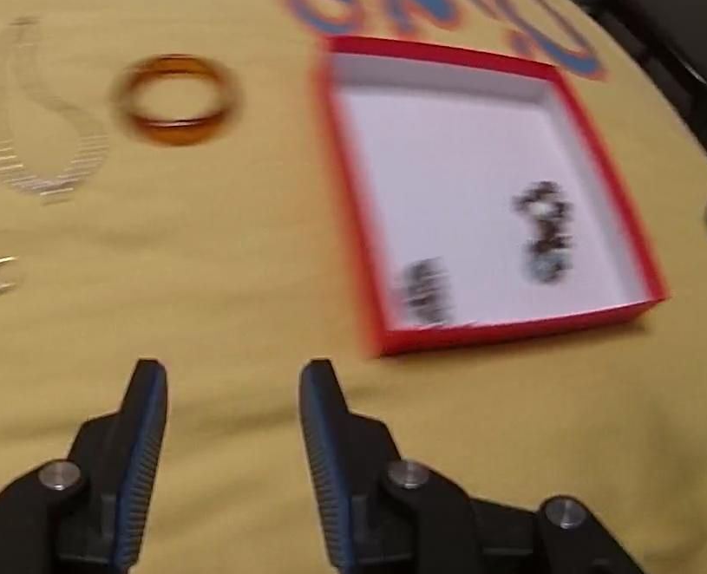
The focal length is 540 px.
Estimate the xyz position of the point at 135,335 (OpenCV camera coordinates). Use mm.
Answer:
(-101, 24, 235)

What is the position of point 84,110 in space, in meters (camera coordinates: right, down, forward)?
(-0.164, -0.109, 0.286)

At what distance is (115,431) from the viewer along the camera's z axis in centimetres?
8.7

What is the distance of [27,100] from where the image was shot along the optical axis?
27.8cm

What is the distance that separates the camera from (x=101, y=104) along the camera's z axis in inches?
11.50

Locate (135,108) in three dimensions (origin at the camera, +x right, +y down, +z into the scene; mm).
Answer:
(-132, -110, 296)

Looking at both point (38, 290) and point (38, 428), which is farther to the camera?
point (38, 290)

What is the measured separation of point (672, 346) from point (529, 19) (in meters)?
0.36

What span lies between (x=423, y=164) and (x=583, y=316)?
0.468ft

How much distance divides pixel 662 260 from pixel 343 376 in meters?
0.28

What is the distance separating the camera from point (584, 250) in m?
0.35

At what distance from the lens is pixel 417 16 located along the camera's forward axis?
0.43m

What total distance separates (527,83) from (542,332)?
0.711ft

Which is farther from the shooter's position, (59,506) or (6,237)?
(6,237)

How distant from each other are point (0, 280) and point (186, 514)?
14.9 cm

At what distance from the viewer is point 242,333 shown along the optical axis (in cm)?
25.0

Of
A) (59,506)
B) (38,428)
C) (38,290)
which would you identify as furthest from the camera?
(38,290)

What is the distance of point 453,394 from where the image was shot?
0.865 feet

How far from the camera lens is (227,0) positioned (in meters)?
0.38

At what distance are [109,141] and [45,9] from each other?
0.16 m

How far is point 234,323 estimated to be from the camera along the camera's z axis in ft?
0.82

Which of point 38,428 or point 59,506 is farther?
point 38,428

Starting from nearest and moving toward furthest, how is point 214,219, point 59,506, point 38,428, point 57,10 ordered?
point 59,506 < point 38,428 < point 214,219 < point 57,10
